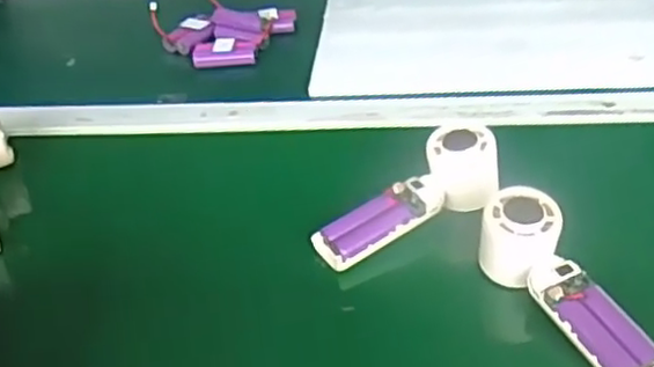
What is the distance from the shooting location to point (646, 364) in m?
0.47

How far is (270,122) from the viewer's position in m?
0.75

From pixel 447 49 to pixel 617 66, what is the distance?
184 mm

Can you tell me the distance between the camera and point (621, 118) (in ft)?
2.31

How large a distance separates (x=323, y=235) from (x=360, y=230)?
2.9 cm

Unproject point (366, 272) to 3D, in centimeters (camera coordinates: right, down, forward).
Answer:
(3.2, 7.0, 59.7)

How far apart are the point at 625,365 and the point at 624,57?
0.41 m

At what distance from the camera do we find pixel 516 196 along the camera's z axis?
54.9 cm

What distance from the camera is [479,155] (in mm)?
604

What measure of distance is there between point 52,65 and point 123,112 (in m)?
0.17

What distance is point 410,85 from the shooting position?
0.79 m

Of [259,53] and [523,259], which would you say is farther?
[259,53]

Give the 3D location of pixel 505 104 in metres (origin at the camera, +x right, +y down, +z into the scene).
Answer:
(0.178, -0.079, 0.748)

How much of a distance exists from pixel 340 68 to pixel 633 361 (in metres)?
0.45

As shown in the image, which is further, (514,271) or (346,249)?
(346,249)

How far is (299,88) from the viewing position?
791 mm

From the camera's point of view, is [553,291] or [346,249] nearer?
[553,291]

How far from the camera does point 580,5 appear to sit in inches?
33.93

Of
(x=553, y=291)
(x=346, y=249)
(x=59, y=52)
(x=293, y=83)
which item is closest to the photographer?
(x=553, y=291)

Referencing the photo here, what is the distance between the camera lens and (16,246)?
71.4 centimetres

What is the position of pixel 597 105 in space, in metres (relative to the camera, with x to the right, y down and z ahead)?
(0.266, -0.076, 0.726)

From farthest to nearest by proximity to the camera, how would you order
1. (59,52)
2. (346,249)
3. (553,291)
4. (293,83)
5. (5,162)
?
(59,52) > (293,83) > (5,162) > (346,249) > (553,291)

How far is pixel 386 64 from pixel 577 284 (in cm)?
37.8
